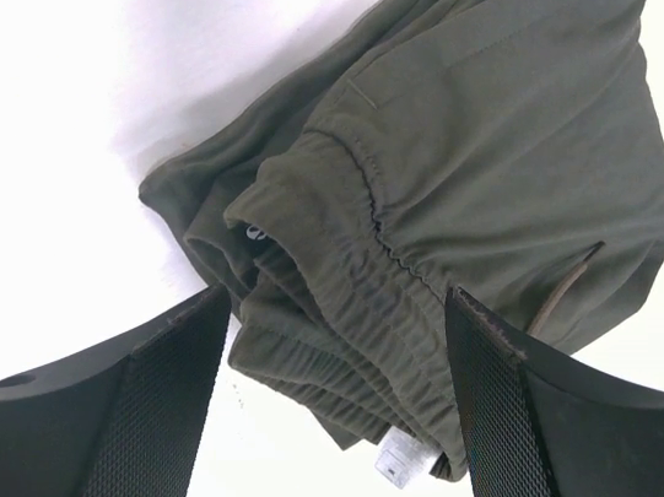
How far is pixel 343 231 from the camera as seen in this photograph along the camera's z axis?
18.0cm

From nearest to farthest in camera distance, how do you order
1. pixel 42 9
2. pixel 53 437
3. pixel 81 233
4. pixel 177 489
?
pixel 53 437 → pixel 177 489 → pixel 42 9 → pixel 81 233

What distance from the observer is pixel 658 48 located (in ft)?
0.91

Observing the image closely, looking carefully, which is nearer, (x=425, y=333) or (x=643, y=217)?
(x=425, y=333)

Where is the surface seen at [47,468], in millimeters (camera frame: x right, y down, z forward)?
(-37, 28, 64)

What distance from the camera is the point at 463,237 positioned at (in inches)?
8.66

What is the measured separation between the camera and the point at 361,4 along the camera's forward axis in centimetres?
20.5

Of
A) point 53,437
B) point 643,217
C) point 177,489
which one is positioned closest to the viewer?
point 53,437

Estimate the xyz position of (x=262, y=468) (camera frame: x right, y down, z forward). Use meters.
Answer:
(-0.040, 0.128, 0.284)

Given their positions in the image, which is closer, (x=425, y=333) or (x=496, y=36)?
(x=496, y=36)

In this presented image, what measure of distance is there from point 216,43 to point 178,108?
0.03 metres

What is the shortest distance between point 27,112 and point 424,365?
0.609ft

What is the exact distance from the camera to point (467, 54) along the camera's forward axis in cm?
17.9

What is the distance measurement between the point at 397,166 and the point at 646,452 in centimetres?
14.7

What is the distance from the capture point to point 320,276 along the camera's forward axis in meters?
0.18

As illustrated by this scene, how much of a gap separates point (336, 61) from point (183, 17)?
0.202 feet

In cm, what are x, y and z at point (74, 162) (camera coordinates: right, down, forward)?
(-9.9, -3.3, 18.8)

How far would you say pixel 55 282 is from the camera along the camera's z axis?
7.99 inches

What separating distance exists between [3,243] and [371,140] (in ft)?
0.48

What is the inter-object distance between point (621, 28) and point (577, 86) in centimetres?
3.1

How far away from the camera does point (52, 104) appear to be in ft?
0.59

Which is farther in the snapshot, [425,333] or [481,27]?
[425,333]

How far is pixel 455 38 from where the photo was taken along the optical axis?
17.7cm
